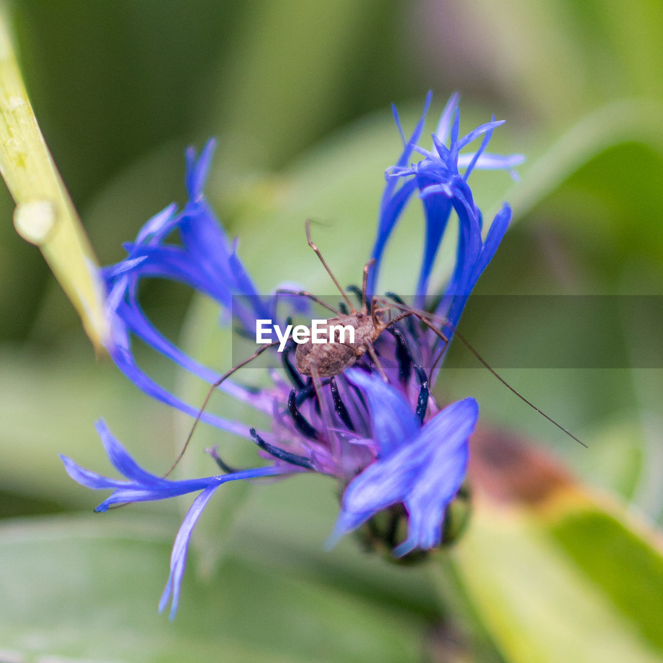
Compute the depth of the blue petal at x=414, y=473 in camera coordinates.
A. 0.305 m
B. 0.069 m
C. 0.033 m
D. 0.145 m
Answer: B. 0.069 m
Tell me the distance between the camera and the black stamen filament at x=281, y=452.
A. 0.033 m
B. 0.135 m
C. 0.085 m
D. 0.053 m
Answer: C. 0.085 m
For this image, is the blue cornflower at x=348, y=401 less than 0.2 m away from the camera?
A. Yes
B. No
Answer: A. Yes
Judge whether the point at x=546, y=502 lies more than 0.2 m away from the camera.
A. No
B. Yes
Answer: A. No
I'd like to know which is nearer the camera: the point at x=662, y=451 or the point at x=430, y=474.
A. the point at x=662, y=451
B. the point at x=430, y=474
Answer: B. the point at x=430, y=474
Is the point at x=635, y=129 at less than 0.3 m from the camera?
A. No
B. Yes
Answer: B. Yes
